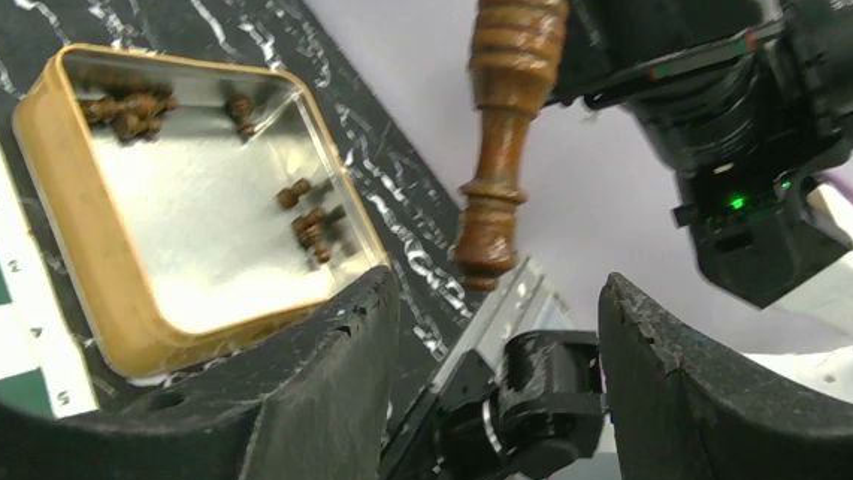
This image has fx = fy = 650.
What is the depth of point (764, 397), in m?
0.076
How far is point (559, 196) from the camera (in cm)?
71.1
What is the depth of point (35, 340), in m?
0.318
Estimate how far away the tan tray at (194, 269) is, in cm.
44.0
